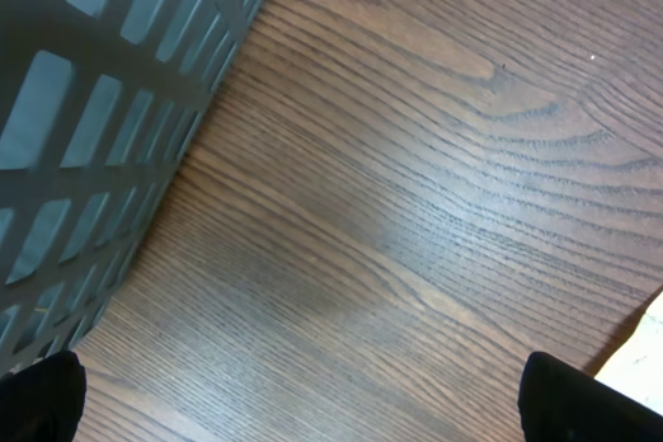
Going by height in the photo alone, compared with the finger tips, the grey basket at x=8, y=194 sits higher.
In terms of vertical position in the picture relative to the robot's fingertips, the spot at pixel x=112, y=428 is further down.
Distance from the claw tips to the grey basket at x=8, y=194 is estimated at 3 inches.
